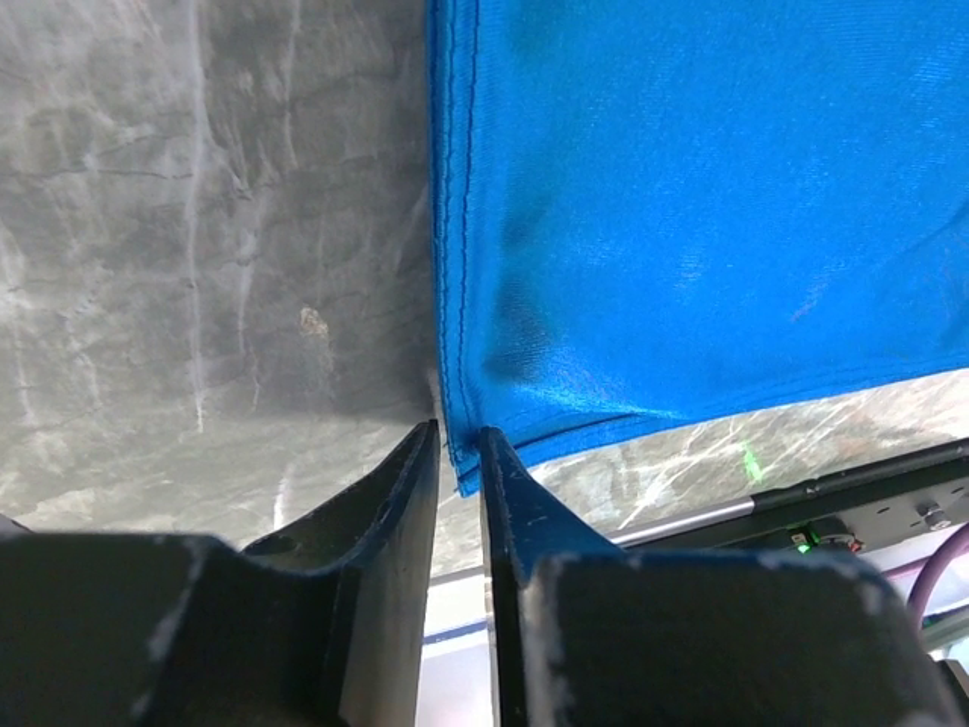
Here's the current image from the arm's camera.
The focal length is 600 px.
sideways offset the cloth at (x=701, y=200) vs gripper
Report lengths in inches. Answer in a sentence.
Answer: To be in line with the cloth at (x=701, y=200), the fingertips should slide 1.9 in to the right.
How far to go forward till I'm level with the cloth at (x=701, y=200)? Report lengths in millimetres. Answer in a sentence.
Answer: The along-axis distance from the fingertips to the cloth at (x=701, y=200) works out to 20 mm.
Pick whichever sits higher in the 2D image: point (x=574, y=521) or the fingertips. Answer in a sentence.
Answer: The fingertips are higher in the 2D image.
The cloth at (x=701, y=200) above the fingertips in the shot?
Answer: Yes.
